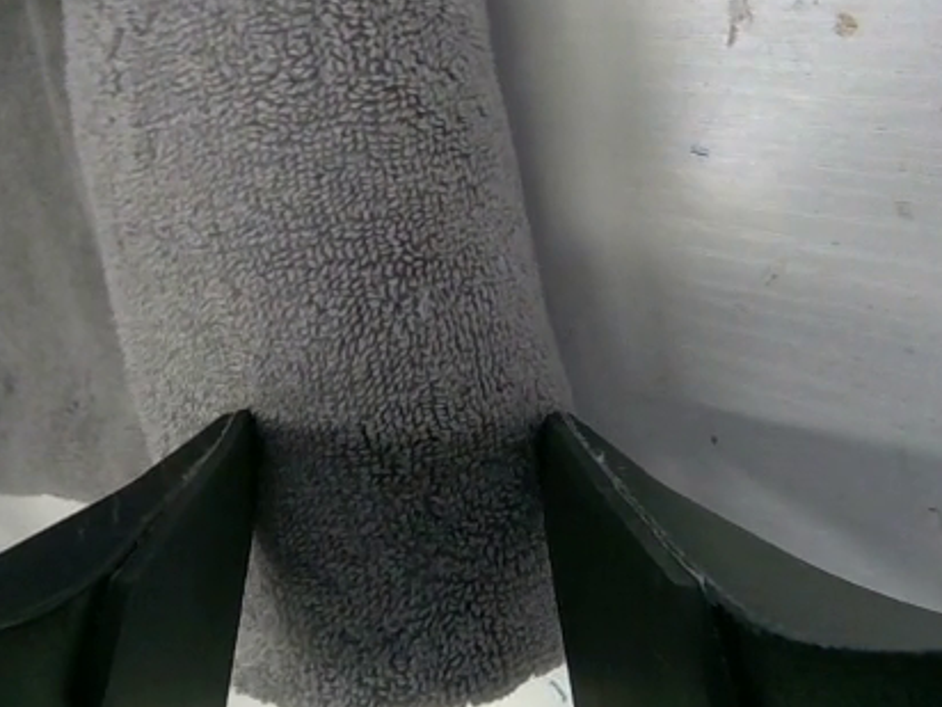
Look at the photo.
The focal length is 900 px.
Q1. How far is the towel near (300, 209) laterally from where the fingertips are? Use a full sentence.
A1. The horizontal offset in the image from the tool tip to the towel near (300, 209) is 1.5 centimeters to the left.

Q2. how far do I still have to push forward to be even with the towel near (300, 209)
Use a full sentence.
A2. The gripper's remaining advance to be level with the towel near (300, 209) is 2.0 centimeters.

